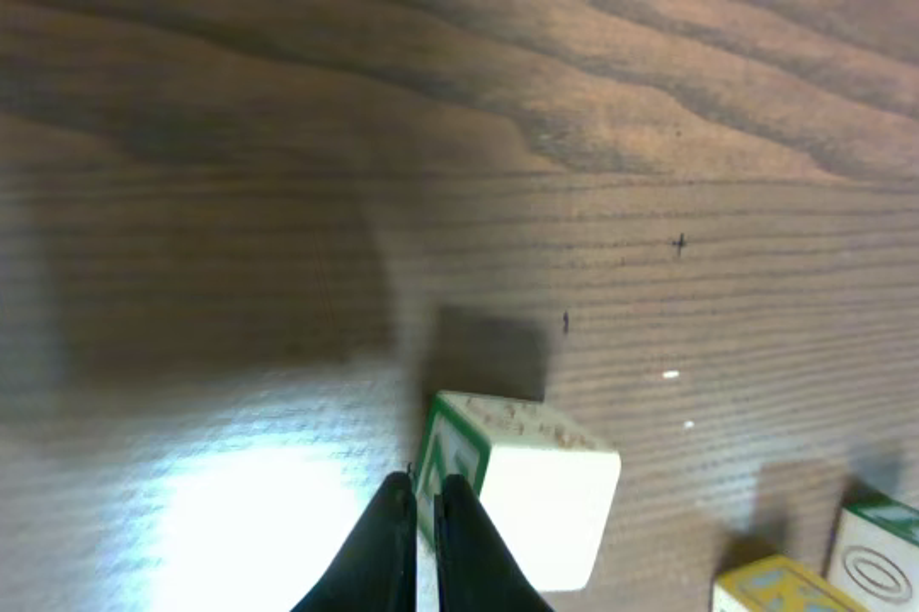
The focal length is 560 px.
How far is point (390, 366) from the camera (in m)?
0.122
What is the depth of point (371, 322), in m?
0.118
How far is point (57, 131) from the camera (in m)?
0.093
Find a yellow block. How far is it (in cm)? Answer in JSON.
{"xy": [775, 585], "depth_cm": 16.5}
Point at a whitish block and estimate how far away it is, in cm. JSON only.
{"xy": [536, 466], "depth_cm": 10.3}
